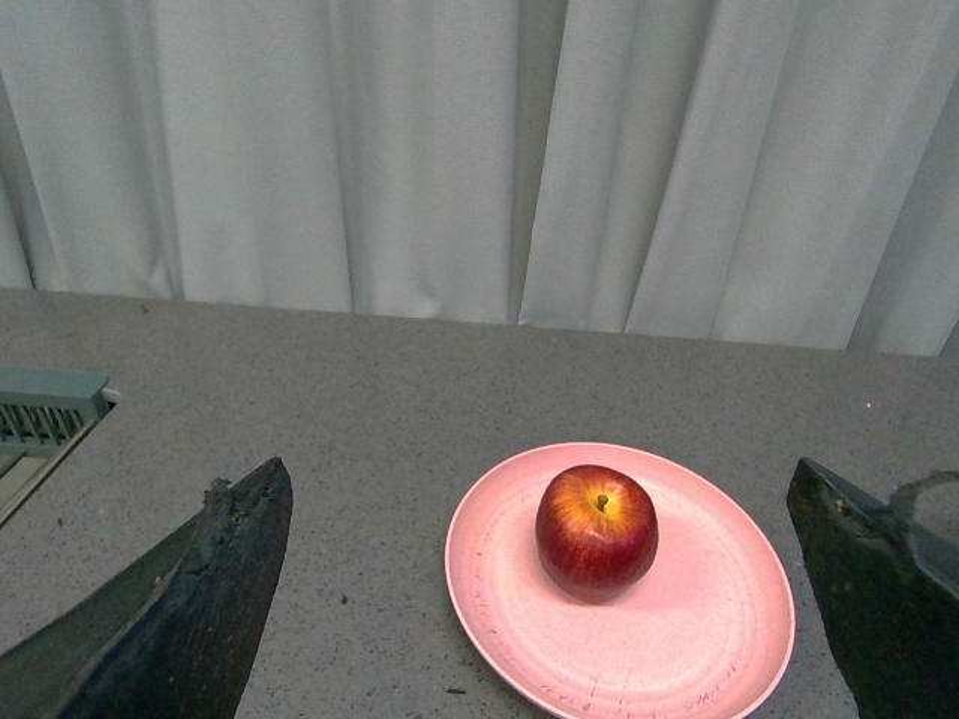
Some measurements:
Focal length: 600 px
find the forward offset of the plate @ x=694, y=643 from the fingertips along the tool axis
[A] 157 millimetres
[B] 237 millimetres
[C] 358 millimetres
A
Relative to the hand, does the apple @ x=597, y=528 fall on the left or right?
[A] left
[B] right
B
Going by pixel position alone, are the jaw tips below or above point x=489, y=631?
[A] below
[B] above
B
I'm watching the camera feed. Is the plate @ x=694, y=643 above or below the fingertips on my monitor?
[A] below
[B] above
A
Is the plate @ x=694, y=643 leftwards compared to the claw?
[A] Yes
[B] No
B
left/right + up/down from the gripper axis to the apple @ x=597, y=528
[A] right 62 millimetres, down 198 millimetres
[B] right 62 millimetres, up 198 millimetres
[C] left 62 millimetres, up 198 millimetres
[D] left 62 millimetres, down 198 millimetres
A
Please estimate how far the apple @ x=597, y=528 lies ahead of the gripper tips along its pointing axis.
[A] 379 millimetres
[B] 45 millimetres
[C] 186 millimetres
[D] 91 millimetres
C
